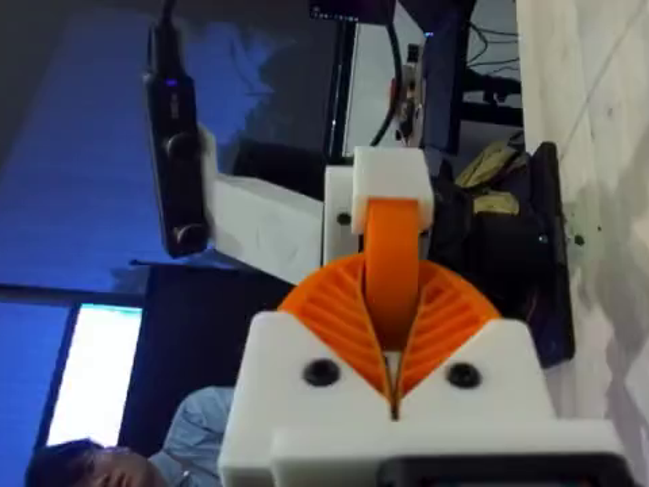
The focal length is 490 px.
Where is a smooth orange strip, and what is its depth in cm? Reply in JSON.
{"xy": [395, 257], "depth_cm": 17.6}
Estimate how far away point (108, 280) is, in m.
2.23
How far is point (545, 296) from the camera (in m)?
0.42
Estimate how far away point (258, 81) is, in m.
2.41
